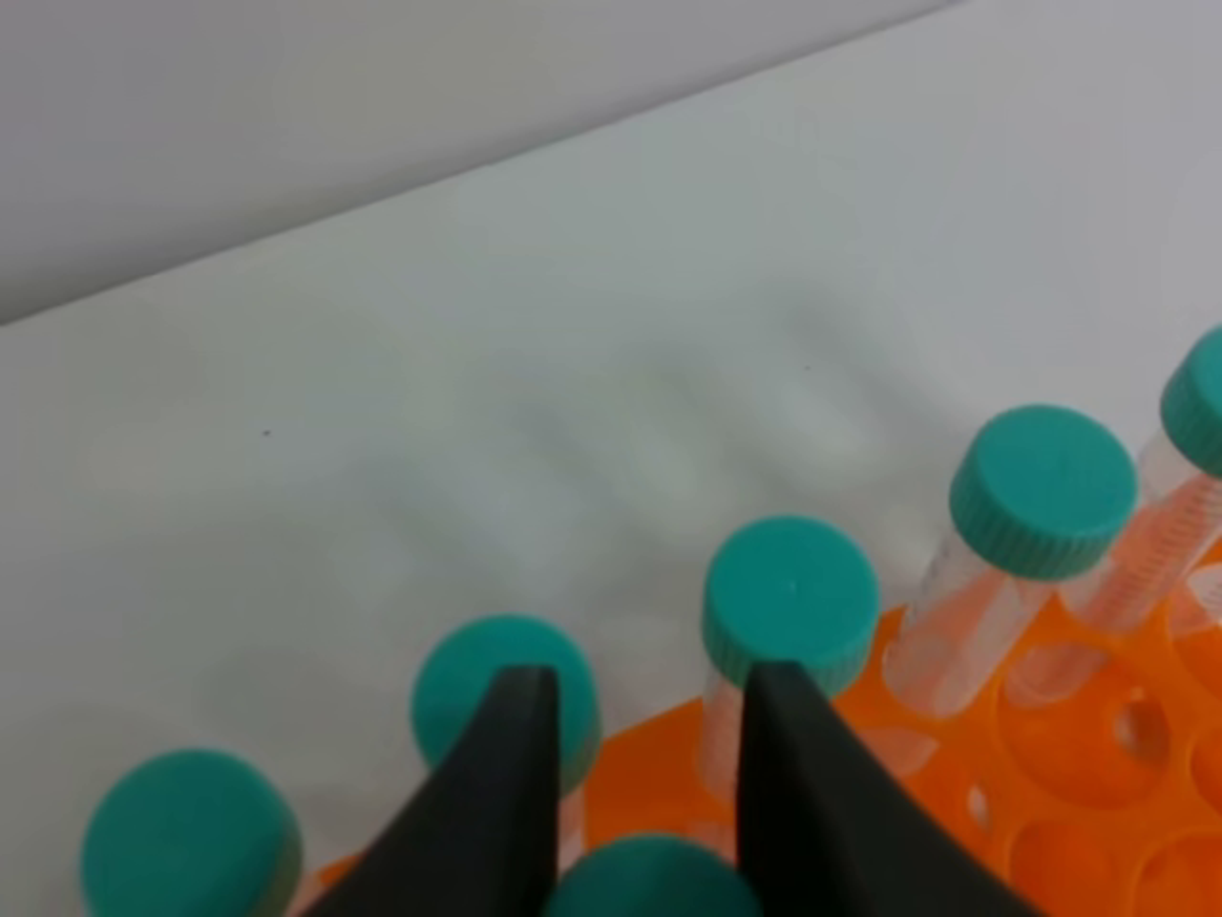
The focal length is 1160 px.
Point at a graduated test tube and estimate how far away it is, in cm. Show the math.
Pixel: (791, 591)
Edges: (709, 658), (863, 663)
Span in pixels = √((863 - 709)² + (663 - 658)²) = 154 px
Physical span ≈ 1.8 cm
Depth = focal length · physical span / span in pixels = 1160 · 1.8 / 154 = 13.6 cm
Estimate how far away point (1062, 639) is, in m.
0.206
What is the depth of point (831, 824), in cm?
8.4
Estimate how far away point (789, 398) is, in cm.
30.1
